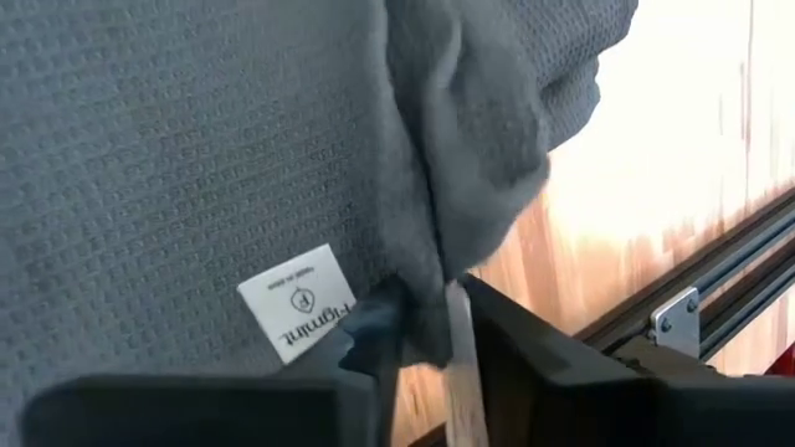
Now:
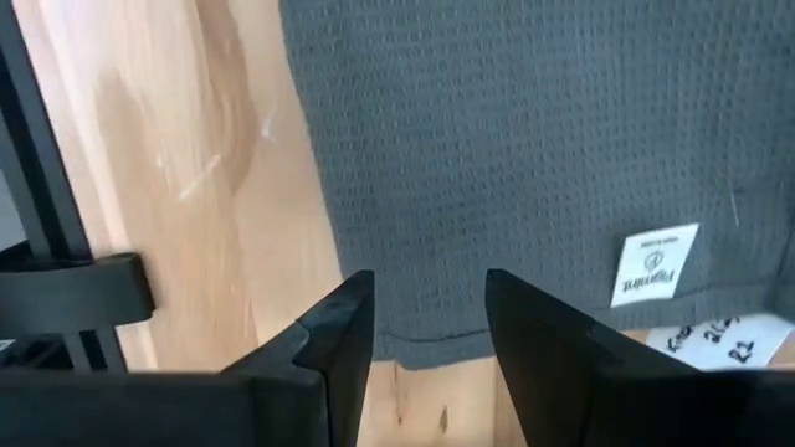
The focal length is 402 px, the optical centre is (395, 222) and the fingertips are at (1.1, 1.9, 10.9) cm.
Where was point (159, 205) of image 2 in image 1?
out of view
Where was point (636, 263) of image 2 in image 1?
[281, 310]
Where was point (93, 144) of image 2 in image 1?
out of view
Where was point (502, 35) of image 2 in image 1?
out of view
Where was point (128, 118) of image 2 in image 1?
out of view
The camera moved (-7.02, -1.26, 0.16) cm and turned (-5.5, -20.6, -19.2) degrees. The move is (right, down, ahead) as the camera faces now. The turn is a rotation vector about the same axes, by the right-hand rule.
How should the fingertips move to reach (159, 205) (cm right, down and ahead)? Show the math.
Same point in image 1: out of view, so can't triangulate
Estimated depth ≈ 14.5 cm
Right of the camera = (x - centre x) * depth / focal length = (159 - 395) * 14.5 / 402 = -8.5 cm
Down from the camera = (y - centre y) * depth / focal length = (205 - 222) * 14.5 / 402 = -0.6 cm
From the fingertips = (right, down, depth) - fingertips = (-8.5, -0.6, 14.5) - (1.1, 1.9, 10.9) = (-9.6, -2.5, 3.6) cm
Would closing now pinch that exact spot? no
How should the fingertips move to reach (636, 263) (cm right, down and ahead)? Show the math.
Same point in image 1: (281, 310)
Lens distortion: small
Corrected for the turn = (281, 310) rotated by (5.5, 20.6, 19.2) degrees = (412, 251)
Disparity in x = 412 - 636 = -224 px
Pixels from centre = 412 - 395 = 17 px
Depth = (focal length * move right - pixels from centre * move ahead) / disparity = (402 * (-7.02) - 17 * 0.16) / (-224) = (-2822.04 - 2.72) / (-224) = -2824.76 / (-224) = 12.6 cm
Right of the camera = (x - centre x) * depth / focal length = (636 - 395) * 12.6 / 402 = 7.6 cm
Down from the camera = (y - centre y) * depth / focal length = (263 - 222) * 12.6 / 402 = 1.3 cm
From the fingertips = (right, down, depth) - fingertips = (7.6, 1.3, 12.6) - (1.1, 1.9, 10.9) = (6.5, -0.6, 1.7) cm
Would closing now pinch that exact spot? no
